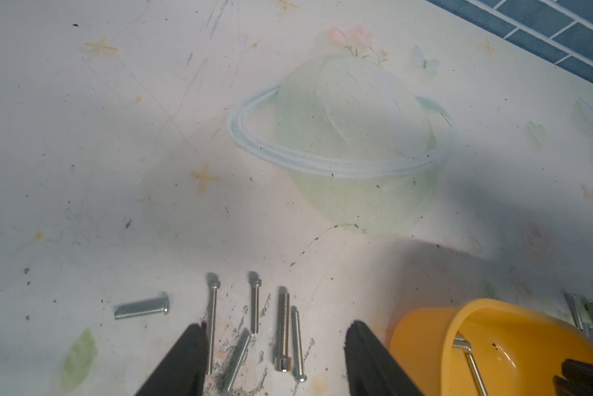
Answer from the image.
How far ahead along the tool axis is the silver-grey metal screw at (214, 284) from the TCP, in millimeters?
75 millimeters
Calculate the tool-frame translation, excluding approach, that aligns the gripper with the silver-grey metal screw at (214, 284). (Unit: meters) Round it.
0.04 meters to the left; 0.06 meters down
